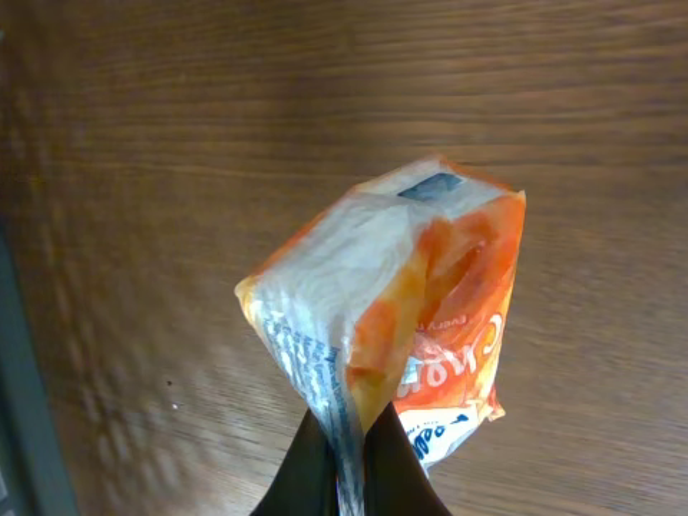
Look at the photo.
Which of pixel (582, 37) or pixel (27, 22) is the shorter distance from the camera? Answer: pixel (582, 37)
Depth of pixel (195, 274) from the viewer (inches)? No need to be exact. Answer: 10
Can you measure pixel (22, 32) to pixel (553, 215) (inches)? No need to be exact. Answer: 12
